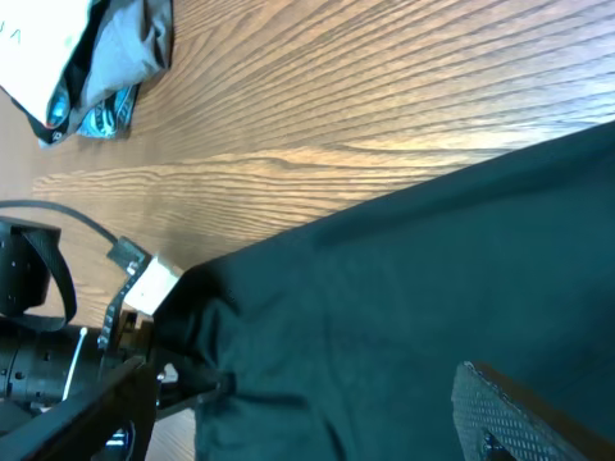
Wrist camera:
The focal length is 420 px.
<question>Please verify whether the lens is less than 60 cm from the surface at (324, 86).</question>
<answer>Yes</answer>
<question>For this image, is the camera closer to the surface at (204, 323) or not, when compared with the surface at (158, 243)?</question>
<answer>Yes</answer>
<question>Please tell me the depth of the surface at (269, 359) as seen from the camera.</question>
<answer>About 31.9 cm</answer>
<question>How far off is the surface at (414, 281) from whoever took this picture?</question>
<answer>About 24.1 cm</answer>
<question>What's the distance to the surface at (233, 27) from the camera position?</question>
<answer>About 36.4 cm</answer>
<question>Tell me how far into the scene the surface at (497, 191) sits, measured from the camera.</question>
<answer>About 21.0 cm</answer>
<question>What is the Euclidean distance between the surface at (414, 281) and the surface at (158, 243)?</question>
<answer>About 30.8 cm</answer>
